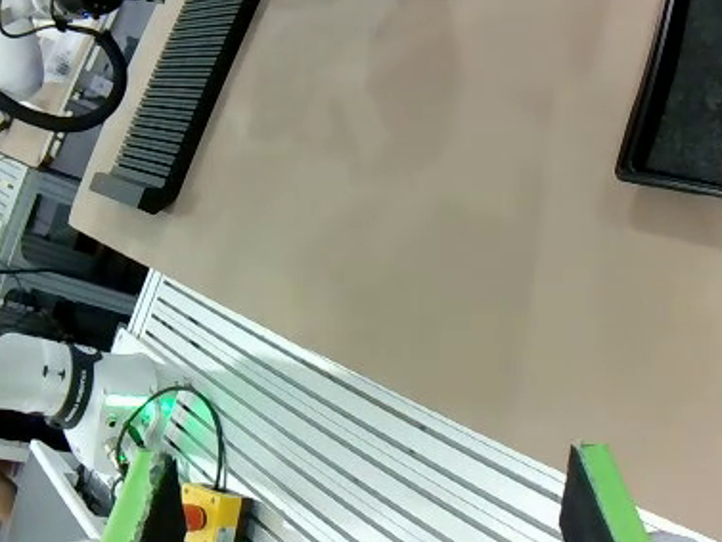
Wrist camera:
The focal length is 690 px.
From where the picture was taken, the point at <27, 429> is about 266.3 centimetres away.
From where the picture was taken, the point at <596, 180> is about 48.8 centimetres away.
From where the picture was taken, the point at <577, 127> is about 50.9 centimetres away.
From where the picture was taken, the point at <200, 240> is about 80.9 centimetres away.
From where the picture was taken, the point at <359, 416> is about 77.2 centimetres away.
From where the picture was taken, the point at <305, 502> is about 79.1 centimetres away.
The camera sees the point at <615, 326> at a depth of 44.9 centimetres.
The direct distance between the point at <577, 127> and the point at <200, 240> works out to 47.5 centimetres.
